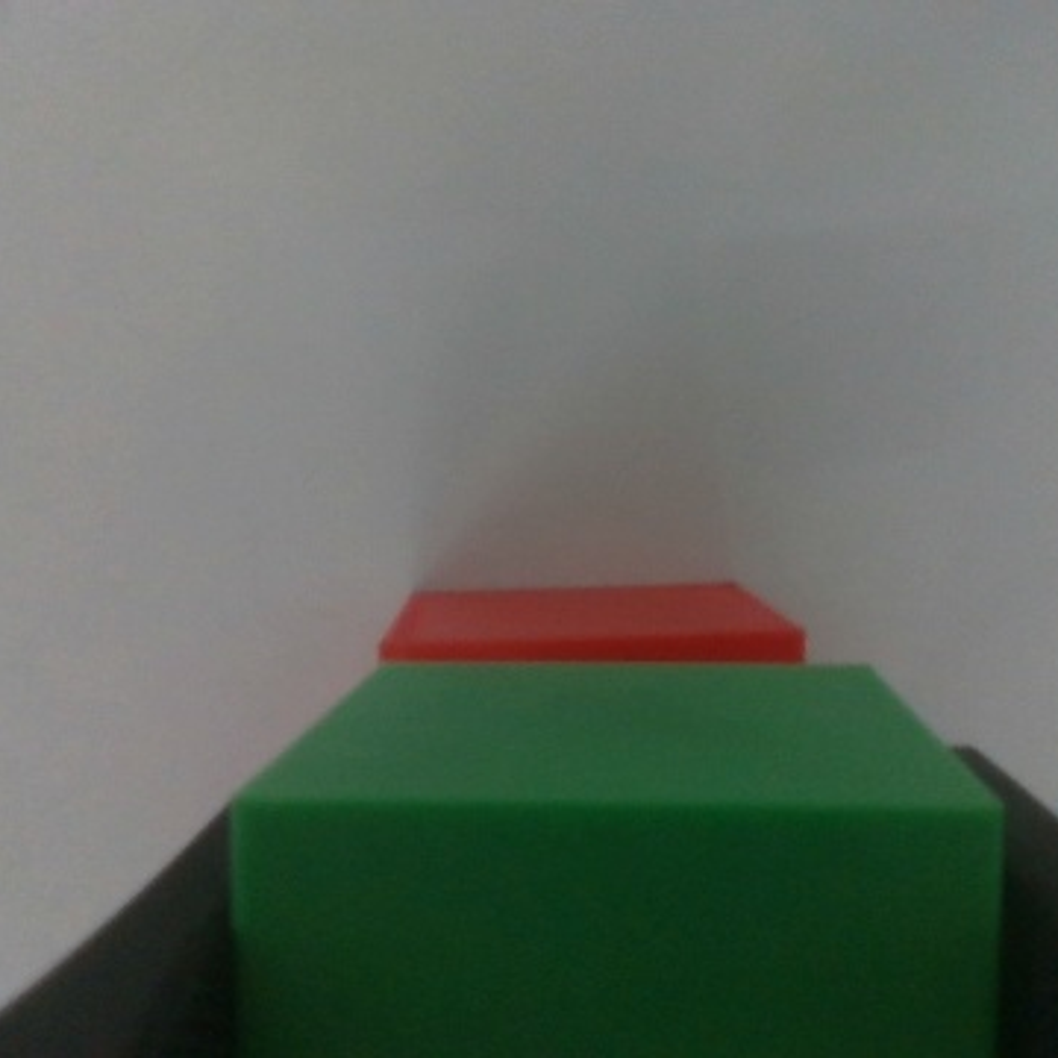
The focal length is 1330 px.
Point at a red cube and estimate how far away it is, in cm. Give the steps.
Location: (592, 624)
Endpoints: (392, 623), (797, 623)
Size in the image = 797 - 392 = 405 px
True size ≈ 5.9 cm
Distance = focal length * true size / size in the image = 1330 * 5.9 / 405 = 19.4 cm
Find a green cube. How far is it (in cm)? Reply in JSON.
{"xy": [615, 856], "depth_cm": 9.4}
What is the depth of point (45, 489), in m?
0.19
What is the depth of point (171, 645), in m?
0.20
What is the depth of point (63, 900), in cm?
19.7
